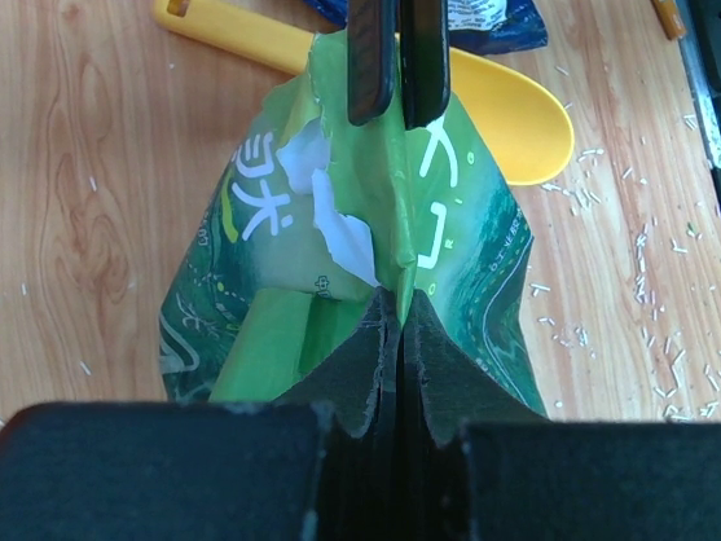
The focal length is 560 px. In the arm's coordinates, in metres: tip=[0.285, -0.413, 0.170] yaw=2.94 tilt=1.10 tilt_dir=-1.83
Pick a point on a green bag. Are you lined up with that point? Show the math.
Green bag: at (273, 243)
Going straight down, the gripper lands at: (364, 327)
Offset right in the picture ≈ -0.035 m
Offset up in the picture ≈ 0.016 m
Picture right, in the arm's axes = (cos(yaw), sin(yaw)) = (cos(2.94), sin(2.94)) = (-0.980, 0.200)
Picture up, in the arm's axes = (-sin(yaw), cos(yaw)) = (-0.200, -0.980)
Move = offset right · picture right + offset up · picture up = -0.035 · (-0.980, 0.200) + 0.016 · (-0.200, -0.980) = (0.031, -0.023) m
Target = tip + move = (0.285, -0.413) + (0.031, -0.023) = (0.316, -0.436) m
Length of the move = √(0.031² + (-0.023)²) = 0.039 m
Lined up (within 0.02 m)? 0.039 ≥ 0.02, so no
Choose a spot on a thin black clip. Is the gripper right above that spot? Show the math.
Thin black clip: at (426, 38)
Going straight down, the gripper lands at: (364, 327)
Offset right in the picture ≈ -0.001 m
Offset up in the picture ≈ 0.049 m
Picture right, in the arm's axes = (cos(yaw), sin(yaw)) = (cos(2.94), sin(2.94)) = (-0.980, 0.200)
Picture up, in the arm's axes = (-sin(yaw), cos(yaw)) = (-0.200, -0.980)
Move = offset right · picture right + offset up · picture up = -0.001 · (-0.980, 0.200) + 0.049 · (-0.200, -0.980) = (-0.009, -0.048) m
Target = tip + move = (0.285, -0.413) + (-0.009, -0.048) = (0.276, -0.461) m
Length of the move = √((-0.009)² + (-0.048)²) = 0.049 m
Lined up (within 0.02 m)? 0.049 ≥ 0.02, so no
